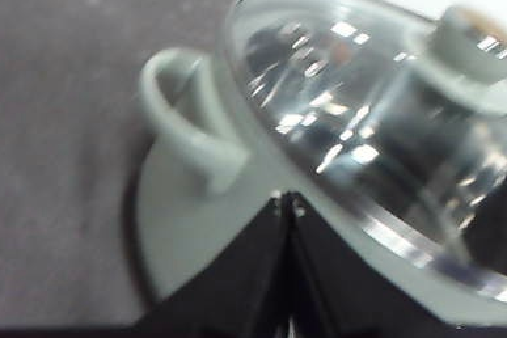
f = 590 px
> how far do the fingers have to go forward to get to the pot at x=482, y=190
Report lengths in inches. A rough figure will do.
9 inches
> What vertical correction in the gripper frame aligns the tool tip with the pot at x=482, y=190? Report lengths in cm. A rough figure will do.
Down 13 centimetres
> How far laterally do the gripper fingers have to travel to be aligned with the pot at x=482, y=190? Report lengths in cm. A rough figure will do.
Right 13 centimetres
